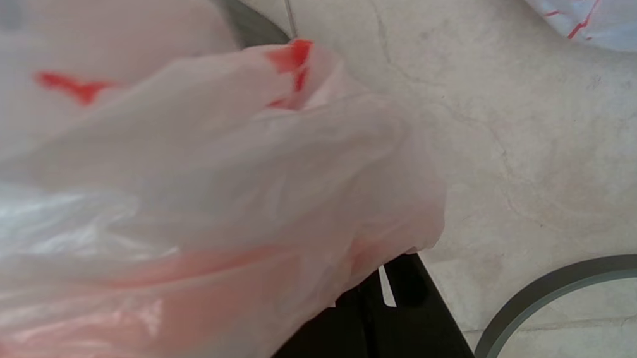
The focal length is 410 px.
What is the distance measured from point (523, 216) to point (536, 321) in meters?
0.10

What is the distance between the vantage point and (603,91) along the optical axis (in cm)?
28.6

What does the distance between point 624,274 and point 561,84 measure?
0.16 m

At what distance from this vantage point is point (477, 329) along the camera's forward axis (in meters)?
0.36

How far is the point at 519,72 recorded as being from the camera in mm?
292

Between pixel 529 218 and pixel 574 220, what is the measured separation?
3.3 cm

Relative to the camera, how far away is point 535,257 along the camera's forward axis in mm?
331

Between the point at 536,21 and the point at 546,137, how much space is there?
0.269 ft

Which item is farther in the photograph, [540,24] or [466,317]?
[466,317]

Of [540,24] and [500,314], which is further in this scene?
[500,314]

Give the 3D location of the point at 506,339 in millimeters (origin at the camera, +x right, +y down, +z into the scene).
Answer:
(165, 142, 353)

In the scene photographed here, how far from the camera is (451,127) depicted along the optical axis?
31.2 centimetres

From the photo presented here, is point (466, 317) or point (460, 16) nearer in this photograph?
point (460, 16)

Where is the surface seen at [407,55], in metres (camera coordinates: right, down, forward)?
(0.064, -0.089, 0.300)

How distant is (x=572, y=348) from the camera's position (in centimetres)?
34.9

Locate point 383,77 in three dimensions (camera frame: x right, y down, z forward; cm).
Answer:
(4.8, -7.5, 30.7)

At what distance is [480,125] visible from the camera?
0.31 meters

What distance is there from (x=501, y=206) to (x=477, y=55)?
4.65 inches

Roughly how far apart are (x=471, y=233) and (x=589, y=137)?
10.9 centimetres

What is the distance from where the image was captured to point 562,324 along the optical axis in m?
0.34

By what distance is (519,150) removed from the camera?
12.16 inches
